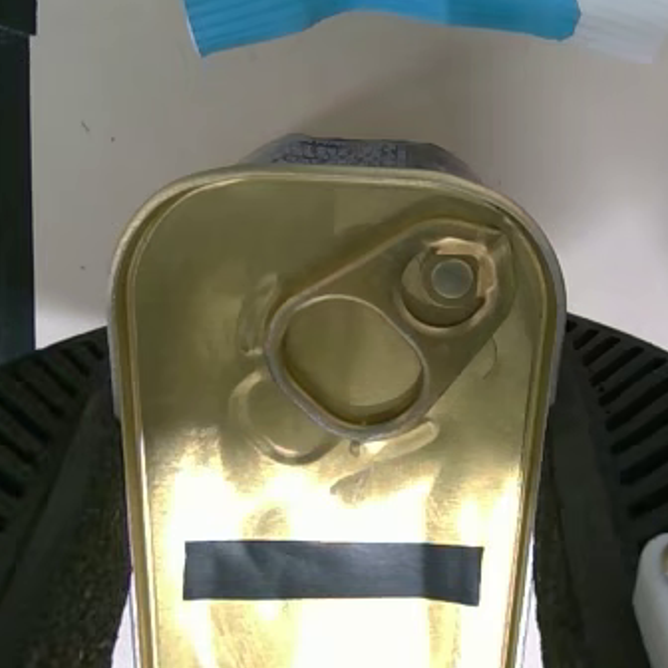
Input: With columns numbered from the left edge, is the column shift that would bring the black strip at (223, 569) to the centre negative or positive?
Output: positive
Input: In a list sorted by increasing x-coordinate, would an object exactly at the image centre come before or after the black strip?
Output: after
